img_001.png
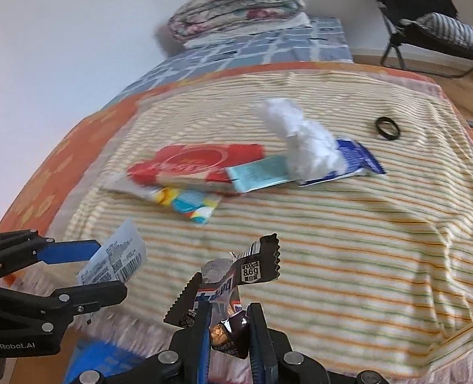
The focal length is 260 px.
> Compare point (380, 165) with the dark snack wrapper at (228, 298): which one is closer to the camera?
the dark snack wrapper at (228, 298)
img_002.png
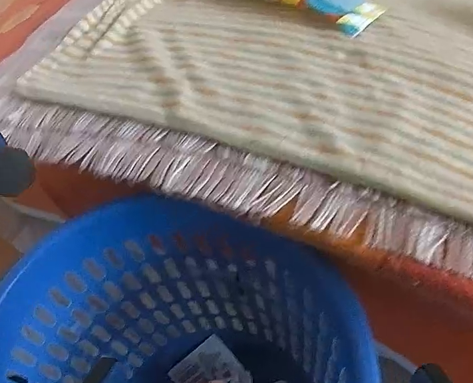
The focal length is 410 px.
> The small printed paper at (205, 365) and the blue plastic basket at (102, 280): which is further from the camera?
the small printed paper
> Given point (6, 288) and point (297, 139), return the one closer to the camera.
point (297, 139)
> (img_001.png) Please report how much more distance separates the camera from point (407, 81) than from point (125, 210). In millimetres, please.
69mm
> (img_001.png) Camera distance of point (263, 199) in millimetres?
258mm
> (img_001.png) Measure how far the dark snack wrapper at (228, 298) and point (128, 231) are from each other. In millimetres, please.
131mm
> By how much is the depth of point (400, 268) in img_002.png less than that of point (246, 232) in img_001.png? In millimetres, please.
81mm
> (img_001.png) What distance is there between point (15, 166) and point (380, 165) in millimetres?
1035mm
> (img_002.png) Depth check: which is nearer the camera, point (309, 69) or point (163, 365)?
point (309, 69)
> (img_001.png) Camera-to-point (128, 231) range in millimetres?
201mm
